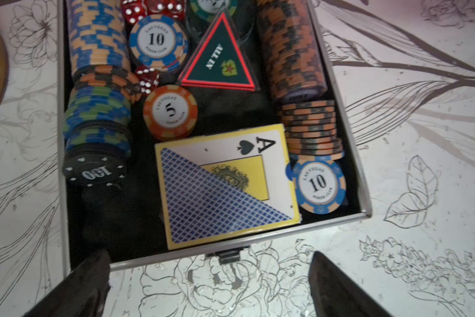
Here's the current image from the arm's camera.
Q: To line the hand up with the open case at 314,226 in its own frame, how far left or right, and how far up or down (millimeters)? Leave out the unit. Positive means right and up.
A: 71, -30
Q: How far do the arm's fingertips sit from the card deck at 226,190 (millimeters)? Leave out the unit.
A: 57
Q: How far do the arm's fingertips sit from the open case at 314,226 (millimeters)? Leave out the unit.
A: 90
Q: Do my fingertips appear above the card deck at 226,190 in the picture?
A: no
